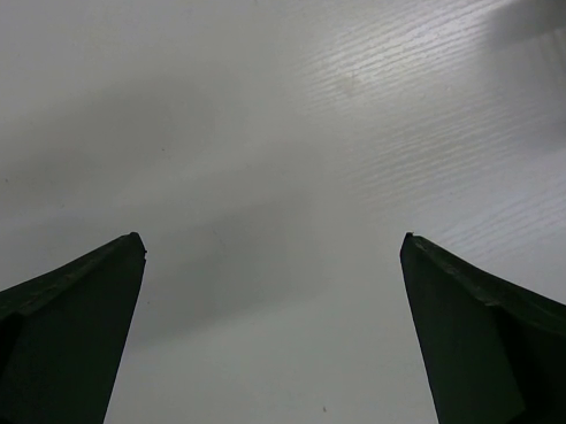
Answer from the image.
the point at (124, 67) depth estimate - 24 cm
sensor-to-point at (7, 28) distance - 23 cm
the point at (292, 147) distance from viewpoint - 26 cm
lens-to-point at (99, 114) distance - 25 cm
distance from the point at (466, 114) to the point at (7, 28) - 25 cm
the point at (144, 90) z distance from camera - 24 cm
